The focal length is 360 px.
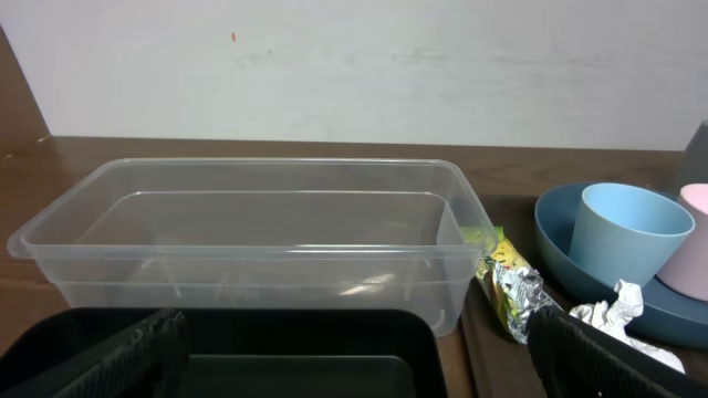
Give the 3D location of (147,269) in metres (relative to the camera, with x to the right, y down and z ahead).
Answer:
(-0.133, 0.044, 0.227)

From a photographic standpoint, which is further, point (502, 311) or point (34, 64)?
point (34, 64)

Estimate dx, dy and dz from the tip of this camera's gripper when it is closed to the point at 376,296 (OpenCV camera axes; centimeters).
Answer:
(1.5, 3.4, 15.4)

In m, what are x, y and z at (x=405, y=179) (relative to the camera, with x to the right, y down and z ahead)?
(0.046, -0.019, 0.337)

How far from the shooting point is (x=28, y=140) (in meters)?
0.585

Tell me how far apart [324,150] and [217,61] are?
213 millimetres

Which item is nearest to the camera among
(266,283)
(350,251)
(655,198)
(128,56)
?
(350,251)

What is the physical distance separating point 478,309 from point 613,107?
469 mm

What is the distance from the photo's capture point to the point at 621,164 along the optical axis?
55.6 cm

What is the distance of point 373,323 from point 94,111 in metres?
0.613

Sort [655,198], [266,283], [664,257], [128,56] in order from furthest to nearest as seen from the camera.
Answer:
[128,56]
[655,198]
[664,257]
[266,283]

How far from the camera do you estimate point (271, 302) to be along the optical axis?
25.3 centimetres

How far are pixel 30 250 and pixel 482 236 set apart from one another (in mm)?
282

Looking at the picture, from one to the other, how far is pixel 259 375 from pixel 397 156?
392 millimetres

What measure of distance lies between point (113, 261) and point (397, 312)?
0.187 m

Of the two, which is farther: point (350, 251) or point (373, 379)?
point (373, 379)

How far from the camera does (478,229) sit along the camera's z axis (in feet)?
0.821

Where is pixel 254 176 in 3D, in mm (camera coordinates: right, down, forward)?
(-93, -22, 330)

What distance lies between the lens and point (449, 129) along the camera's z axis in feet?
1.944

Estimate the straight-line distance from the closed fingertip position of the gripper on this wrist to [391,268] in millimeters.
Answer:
139

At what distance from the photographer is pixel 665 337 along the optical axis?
263mm

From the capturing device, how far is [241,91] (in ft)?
1.871

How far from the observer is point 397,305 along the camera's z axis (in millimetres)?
257

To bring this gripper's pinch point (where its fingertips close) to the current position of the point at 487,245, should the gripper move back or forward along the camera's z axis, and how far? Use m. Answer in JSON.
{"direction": "forward", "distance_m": 0.132}

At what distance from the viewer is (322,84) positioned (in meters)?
0.561

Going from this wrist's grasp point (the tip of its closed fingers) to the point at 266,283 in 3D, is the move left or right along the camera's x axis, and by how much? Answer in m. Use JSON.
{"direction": "left", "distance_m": 0.060}

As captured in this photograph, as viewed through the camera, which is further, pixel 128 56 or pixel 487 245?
pixel 128 56
